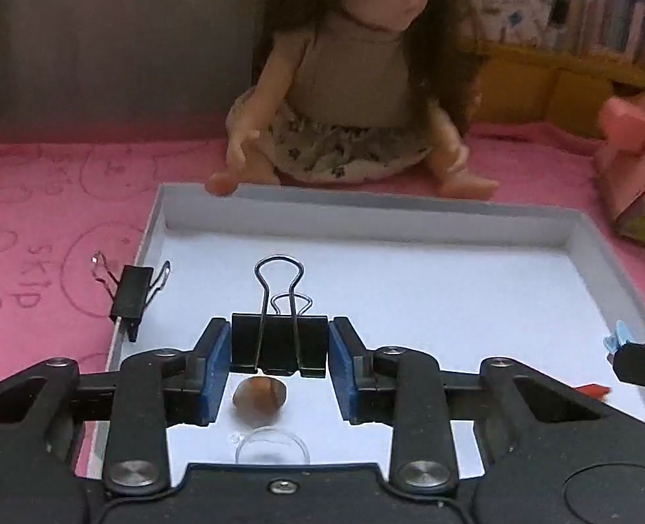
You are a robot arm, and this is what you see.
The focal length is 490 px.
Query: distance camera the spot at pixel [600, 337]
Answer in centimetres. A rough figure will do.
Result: 29 cm
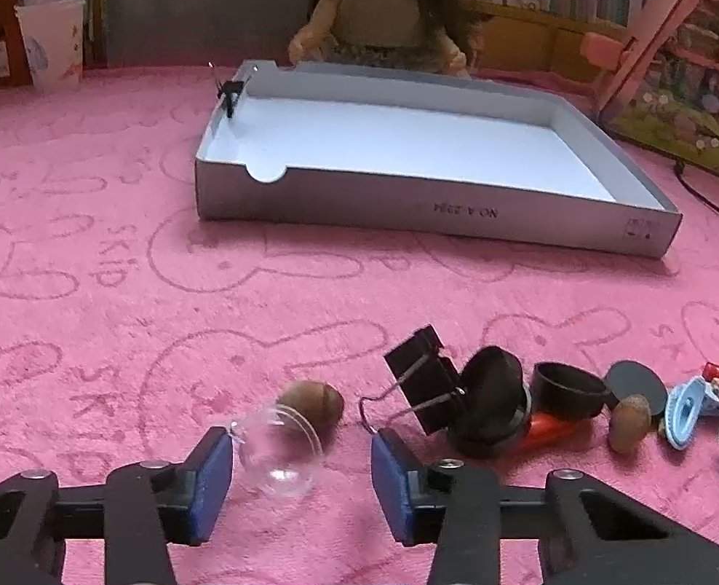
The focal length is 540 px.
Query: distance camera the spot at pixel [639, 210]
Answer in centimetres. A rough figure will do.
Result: 30 cm
